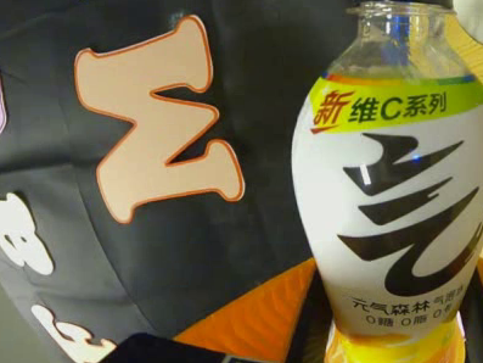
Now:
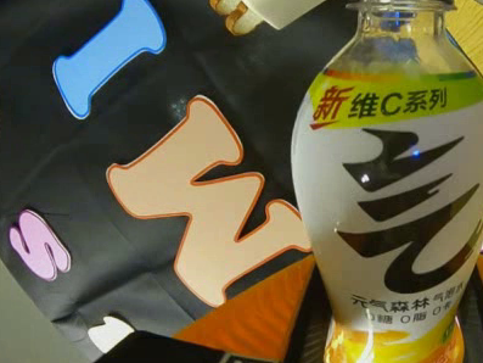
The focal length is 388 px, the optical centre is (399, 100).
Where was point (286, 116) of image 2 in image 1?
[267, 71]
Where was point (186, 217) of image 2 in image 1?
[131, 124]
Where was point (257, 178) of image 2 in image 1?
[213, 112]
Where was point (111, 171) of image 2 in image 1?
[82, 54]
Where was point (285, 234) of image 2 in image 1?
[215, 175]
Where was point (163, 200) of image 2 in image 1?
[117, 100]
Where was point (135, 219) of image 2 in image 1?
[83, 108]
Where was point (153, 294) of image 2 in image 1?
[66, 186]
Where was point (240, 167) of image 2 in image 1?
[202, 96]
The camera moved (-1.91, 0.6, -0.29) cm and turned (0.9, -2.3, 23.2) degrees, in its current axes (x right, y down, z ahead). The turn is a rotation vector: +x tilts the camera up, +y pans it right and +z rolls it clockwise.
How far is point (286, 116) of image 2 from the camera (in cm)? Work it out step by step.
Match in image 1: (267, 71)
Lens distortion: too large to triangulate
Estimated depth ≈ 69.1 cm
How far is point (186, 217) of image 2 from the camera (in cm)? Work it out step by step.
Match in image 1: (131, 124)
Lens distortion: too large to triangulate
Estimated depth ≈ 64.2 cm
